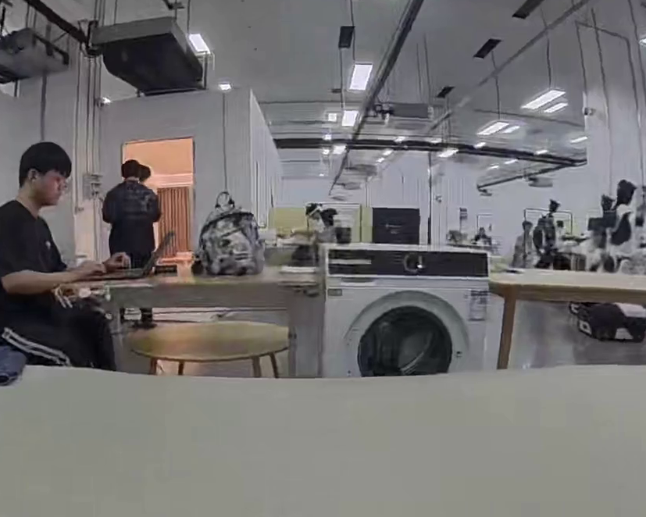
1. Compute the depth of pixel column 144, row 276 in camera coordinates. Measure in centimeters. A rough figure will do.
Approximately 167 centimeters.
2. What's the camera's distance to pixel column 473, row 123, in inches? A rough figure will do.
Approximately 348 inches.
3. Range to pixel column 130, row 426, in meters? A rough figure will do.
Approximately 0.67 meters.
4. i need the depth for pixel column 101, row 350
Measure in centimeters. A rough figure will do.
Approximately 185 centimeters.
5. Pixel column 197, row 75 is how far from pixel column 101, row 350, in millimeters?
Approximately 5144 millimeters.
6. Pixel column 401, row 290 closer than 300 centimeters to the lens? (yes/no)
Yes.
